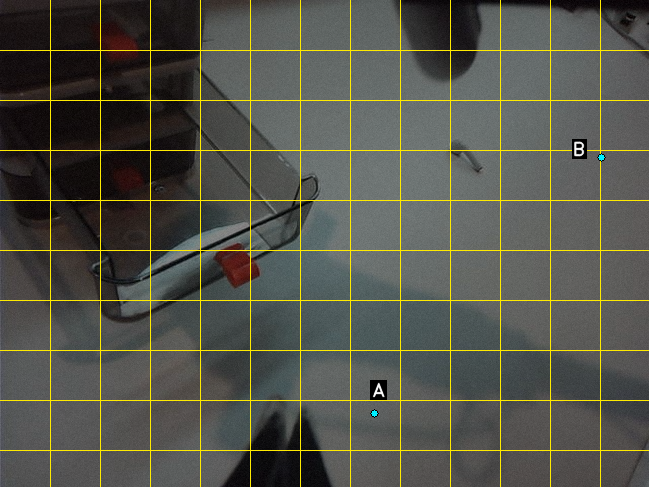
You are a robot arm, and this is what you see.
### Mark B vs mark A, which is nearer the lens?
mark A

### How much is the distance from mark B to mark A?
48.3 centimeters

